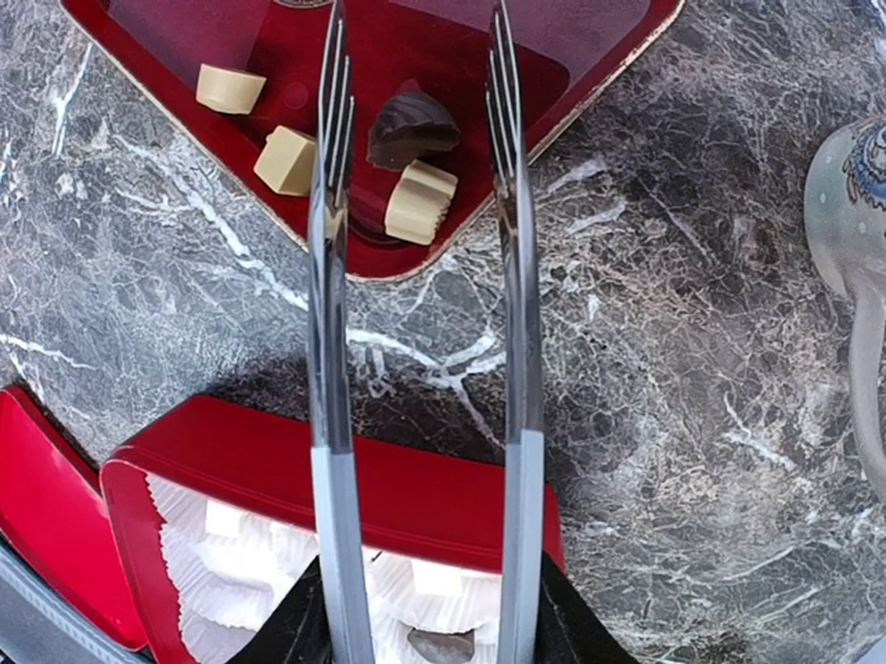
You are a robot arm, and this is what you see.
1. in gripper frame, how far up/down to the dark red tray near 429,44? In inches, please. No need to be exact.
up 5 inches
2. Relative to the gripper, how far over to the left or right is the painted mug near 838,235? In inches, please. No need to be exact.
right 5 inches
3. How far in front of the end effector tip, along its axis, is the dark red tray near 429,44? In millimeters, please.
about 112 millimeters
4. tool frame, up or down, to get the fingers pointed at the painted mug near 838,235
up
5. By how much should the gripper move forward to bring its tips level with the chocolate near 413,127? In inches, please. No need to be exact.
about 3 inches
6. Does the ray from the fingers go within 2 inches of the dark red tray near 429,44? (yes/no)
no
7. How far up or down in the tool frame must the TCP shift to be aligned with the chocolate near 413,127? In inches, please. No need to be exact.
up 3 inches
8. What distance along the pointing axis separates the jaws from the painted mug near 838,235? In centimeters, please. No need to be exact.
about 6 centimeters
